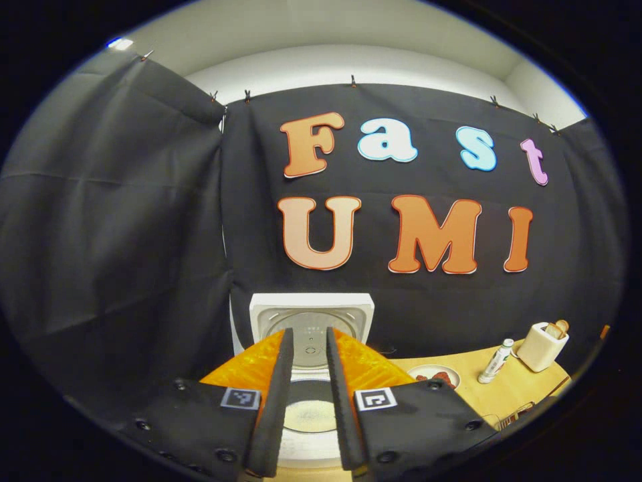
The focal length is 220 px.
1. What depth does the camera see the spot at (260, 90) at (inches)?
roughly 33.0 inches
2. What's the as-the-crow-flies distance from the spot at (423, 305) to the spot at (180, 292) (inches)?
roughly 36.2 inches
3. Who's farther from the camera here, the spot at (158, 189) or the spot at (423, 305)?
the spot at (423, 305)
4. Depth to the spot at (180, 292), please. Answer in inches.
roughly 25.2 inches
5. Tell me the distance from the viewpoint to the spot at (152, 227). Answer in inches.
roughly 20.7 inches
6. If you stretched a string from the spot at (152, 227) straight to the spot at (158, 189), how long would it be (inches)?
roughly 5.9 inches
